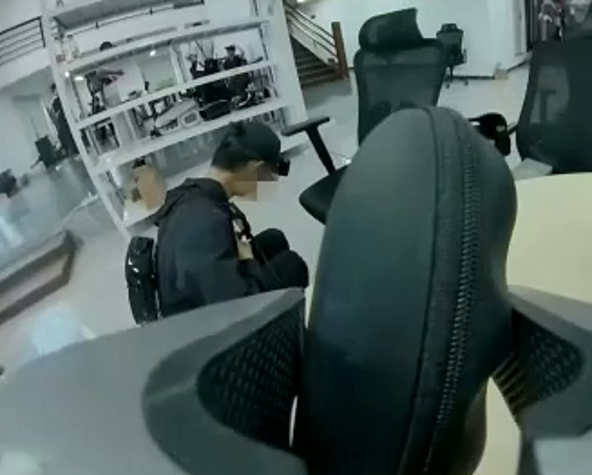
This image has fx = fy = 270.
Which object has the greater depth, the spot at (415, 256) or the spot at (406, 31)?

The spot at (406, 31) is farther.

What is the true 3D distance from the spot at (390, 31) to the spot at (457, 200)?

120.0 centimetres

The zipper — depth?

Depth: 7.2 centimetres.

Estimate, in the real 3D scene, the distance from the spot at (424, 80) to the case at (413, 323).

About 111.9 centimetres apart.

